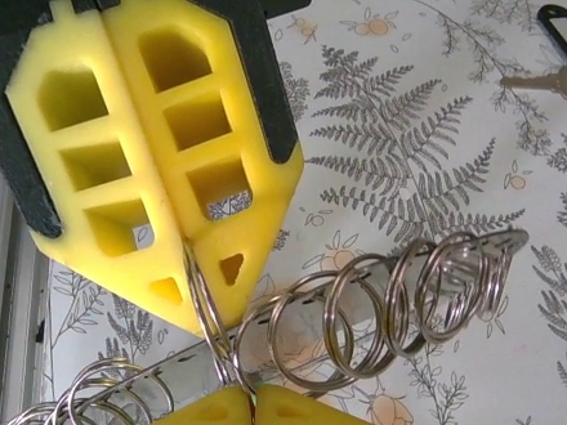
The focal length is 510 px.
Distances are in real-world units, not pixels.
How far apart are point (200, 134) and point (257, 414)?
5.0 cm

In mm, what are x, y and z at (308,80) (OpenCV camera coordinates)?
(14, -77, 295)

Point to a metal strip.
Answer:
(371,286)

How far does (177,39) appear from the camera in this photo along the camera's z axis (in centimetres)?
8.5

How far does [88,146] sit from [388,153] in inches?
8.26

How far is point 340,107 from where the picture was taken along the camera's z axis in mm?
287

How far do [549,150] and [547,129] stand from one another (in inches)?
0.52

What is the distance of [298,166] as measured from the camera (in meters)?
0.092

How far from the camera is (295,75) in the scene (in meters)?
0.298

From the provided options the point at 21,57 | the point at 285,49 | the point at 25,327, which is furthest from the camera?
the point at 285,49

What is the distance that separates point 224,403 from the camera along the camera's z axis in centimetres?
8.2

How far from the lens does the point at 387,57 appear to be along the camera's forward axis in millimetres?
303

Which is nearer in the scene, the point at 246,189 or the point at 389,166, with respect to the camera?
the point at 246,189

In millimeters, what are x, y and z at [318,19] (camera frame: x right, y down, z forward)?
(22, -120, 317)

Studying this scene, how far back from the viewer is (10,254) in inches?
9.90

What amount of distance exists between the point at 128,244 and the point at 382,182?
188 millimetres

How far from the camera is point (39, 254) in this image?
0.833ft

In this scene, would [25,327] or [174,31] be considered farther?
[25,327]
